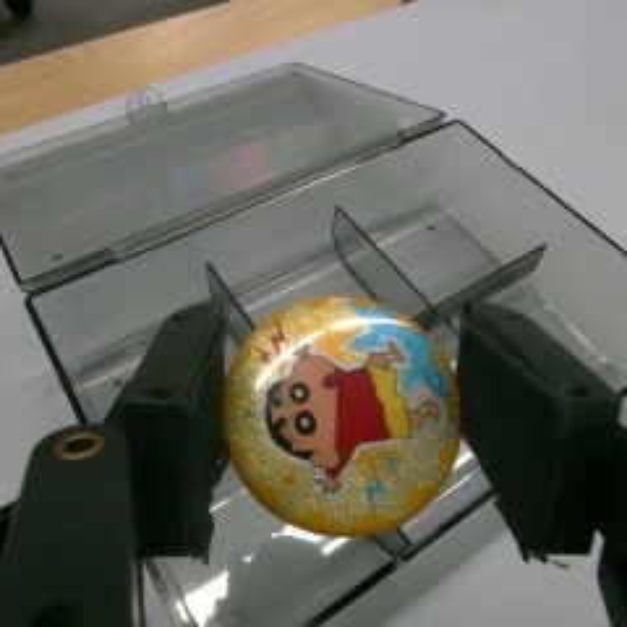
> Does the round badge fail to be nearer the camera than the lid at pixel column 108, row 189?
No.
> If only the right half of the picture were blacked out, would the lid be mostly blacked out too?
No.
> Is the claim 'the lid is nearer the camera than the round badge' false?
Yes.
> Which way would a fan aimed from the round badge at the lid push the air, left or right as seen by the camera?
Left.
